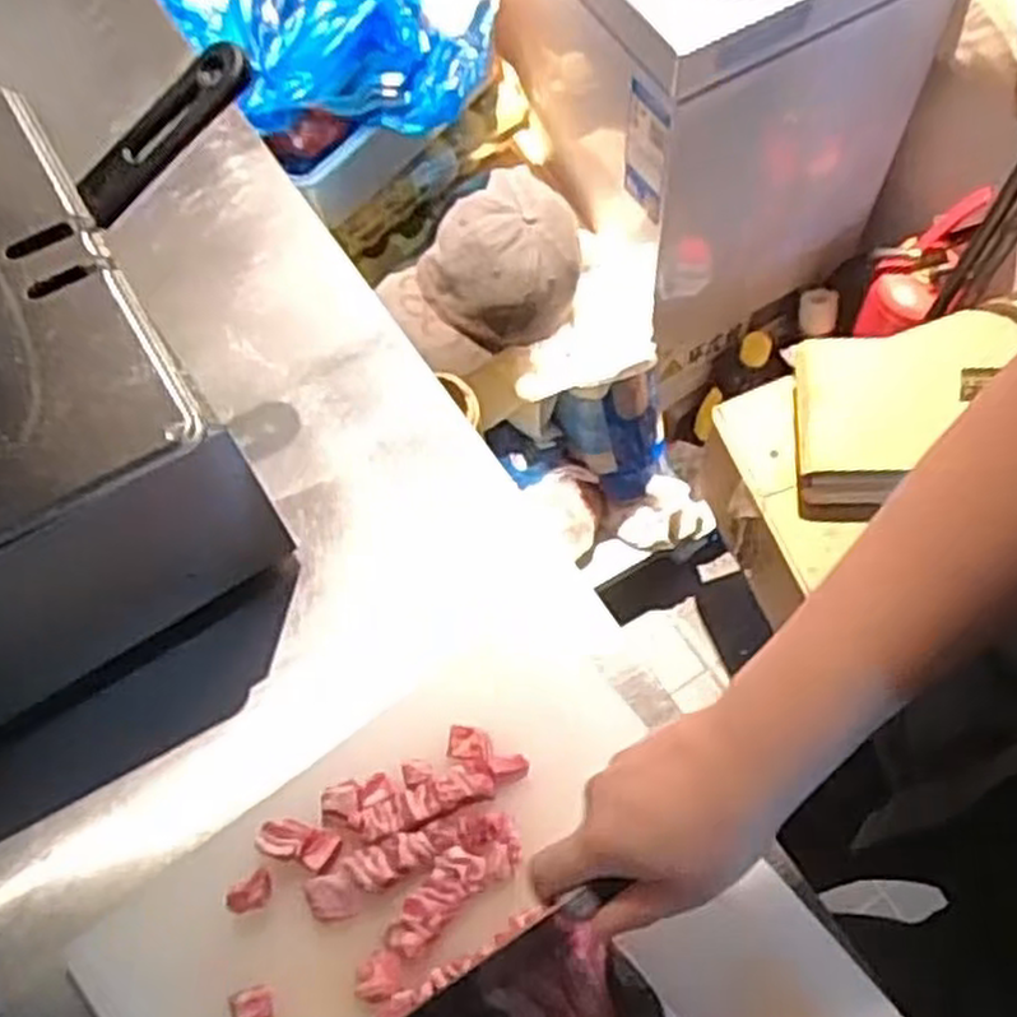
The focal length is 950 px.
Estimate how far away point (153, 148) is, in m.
0.51
